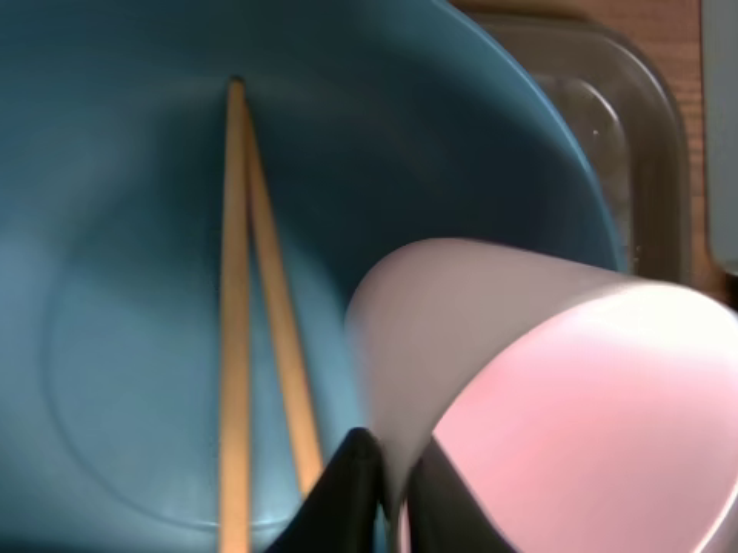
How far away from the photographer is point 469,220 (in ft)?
0.510

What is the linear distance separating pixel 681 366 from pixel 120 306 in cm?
15.1

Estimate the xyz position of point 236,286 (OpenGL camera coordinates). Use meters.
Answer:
(-0.039, -0.003, -0.147)

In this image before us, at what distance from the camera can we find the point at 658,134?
0.588ft

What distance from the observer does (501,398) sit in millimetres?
131

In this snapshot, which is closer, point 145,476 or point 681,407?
point 681,407

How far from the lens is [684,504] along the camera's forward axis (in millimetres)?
114

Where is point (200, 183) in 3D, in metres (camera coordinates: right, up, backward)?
(-0.050, 0.027, -0.149)

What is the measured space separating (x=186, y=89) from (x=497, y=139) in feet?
0.284

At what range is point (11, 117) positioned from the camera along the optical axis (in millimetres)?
124

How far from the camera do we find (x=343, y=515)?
6.2cm

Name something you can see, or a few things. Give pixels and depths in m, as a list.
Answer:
- wooden chopsticks [242, 307]: 0.148 m

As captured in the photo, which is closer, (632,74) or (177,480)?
(177,480)

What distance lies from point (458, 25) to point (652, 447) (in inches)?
4.44

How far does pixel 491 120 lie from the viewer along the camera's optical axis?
0.137 meters

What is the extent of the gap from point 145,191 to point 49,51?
0.041m

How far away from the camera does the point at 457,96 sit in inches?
5.35

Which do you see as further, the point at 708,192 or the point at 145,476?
the point at 708,192
